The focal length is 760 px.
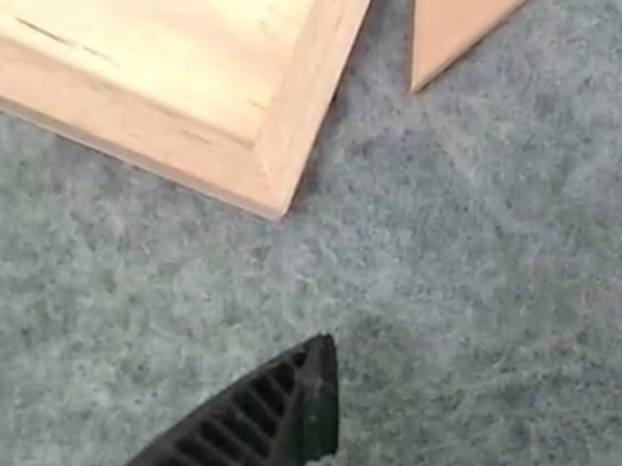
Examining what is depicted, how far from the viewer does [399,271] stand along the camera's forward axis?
162mm

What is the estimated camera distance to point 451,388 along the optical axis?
6.31 inches

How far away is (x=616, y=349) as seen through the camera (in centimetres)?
16.9

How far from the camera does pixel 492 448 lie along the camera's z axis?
0.524 ft

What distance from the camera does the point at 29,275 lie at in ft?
0.487

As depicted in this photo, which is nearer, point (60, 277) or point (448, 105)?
point (60, 277)

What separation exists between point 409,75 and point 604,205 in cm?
5.5

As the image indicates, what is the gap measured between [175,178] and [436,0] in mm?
68

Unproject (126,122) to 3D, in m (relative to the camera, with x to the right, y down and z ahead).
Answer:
(-0.034, -0.021, 0.148)

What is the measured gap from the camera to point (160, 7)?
157mm

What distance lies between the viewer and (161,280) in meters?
0.153

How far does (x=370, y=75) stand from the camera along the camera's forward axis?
0.549 ft

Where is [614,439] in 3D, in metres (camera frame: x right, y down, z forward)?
(0.068, 0.047, 0.165)

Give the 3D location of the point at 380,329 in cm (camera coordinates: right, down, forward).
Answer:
(1.5, 2.0, 16.0)

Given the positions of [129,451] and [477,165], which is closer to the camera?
[129,451]

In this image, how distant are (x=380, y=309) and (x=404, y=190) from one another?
0.026 meters

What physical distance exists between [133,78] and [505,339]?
94 mm

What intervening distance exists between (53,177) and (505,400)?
0.102m

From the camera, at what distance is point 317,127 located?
6.03 inches

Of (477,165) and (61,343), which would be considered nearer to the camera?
(61,343)

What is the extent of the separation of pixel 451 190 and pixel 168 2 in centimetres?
7.0
